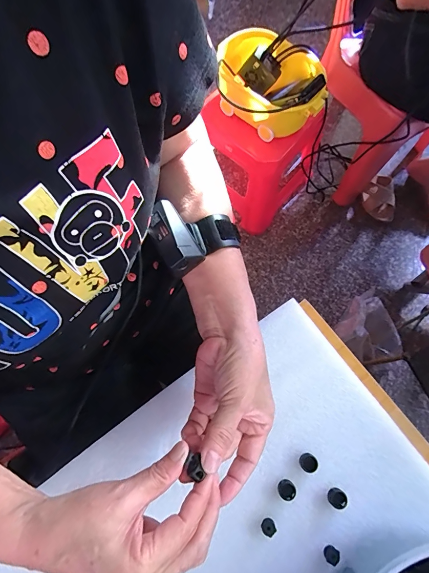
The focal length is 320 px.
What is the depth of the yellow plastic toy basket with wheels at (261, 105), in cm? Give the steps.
Edges: (267, 29), (267, 142)
Real size ≈ 27.0 cm
Apparent size = 142 − 29 = 113 px
Depth = focal length × real size ÷ apparent size = 320 × 27.0 ÷ 113 = 76.5 cm
